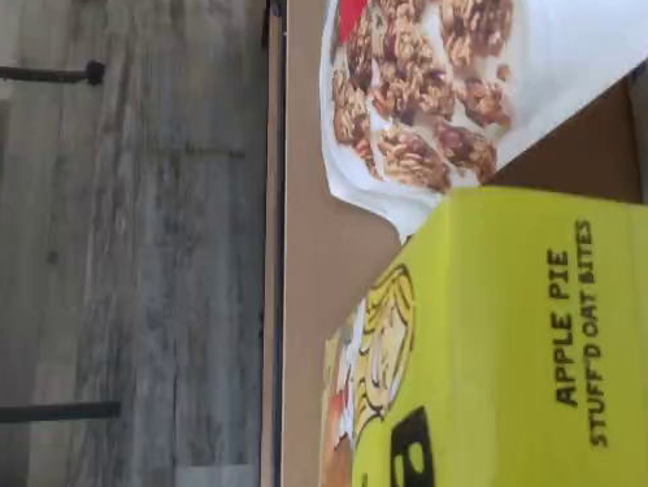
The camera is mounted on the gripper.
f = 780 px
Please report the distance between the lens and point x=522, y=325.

0.137 metres

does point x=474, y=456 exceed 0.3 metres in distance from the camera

No

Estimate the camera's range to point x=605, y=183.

0.323 metres

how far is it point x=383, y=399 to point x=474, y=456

0.046 metres

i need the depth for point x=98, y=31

1.159 metres

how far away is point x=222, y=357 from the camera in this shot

1.017 metres

